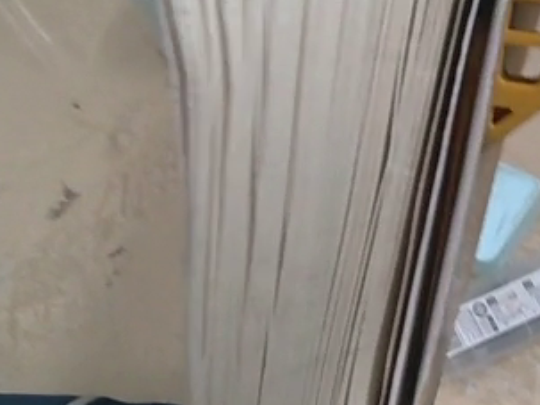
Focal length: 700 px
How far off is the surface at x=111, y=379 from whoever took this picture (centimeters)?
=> 44.7
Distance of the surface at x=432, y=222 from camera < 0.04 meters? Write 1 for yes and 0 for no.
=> 0
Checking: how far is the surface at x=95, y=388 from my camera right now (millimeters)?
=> 448
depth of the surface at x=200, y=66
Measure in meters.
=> 0.067
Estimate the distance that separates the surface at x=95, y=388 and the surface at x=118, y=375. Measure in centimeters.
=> 1.7
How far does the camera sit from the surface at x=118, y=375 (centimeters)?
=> 44.7
